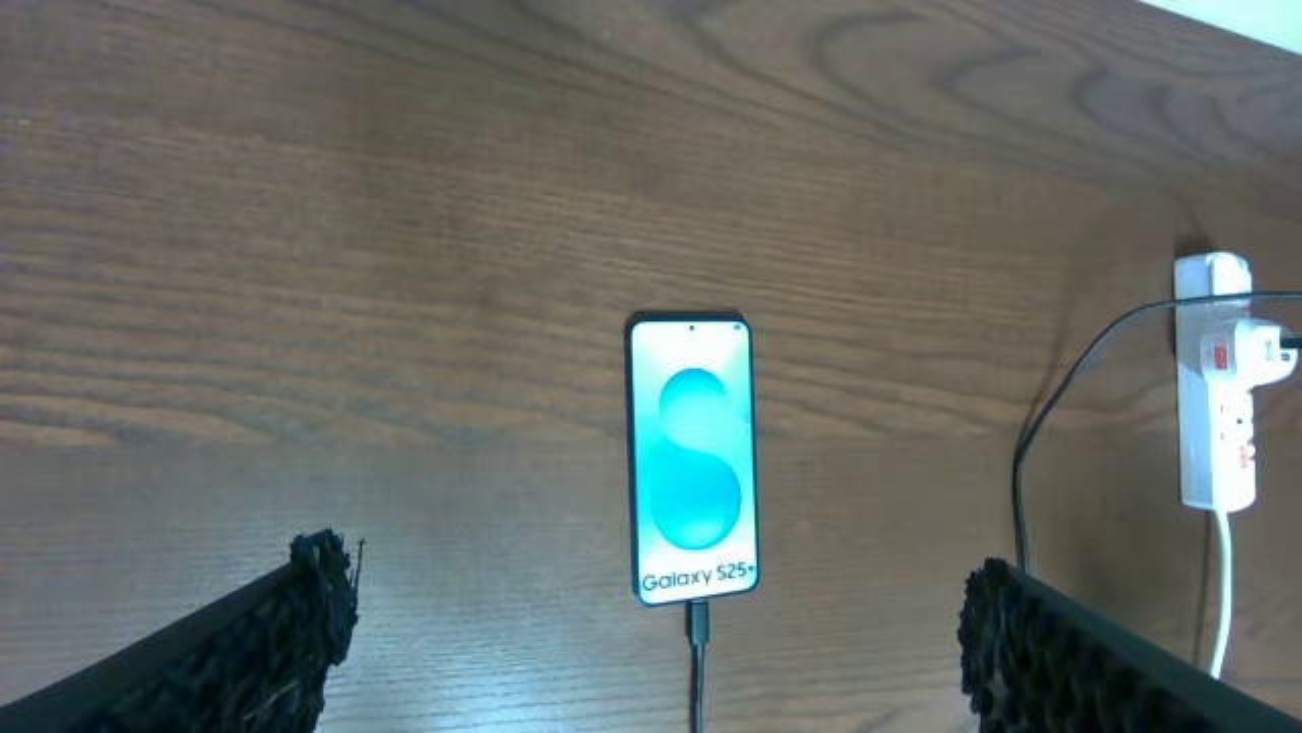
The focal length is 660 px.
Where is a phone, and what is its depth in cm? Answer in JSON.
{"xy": [694, 497], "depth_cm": 37.1}
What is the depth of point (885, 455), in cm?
42.9
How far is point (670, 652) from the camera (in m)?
0.372
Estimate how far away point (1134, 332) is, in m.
0.521
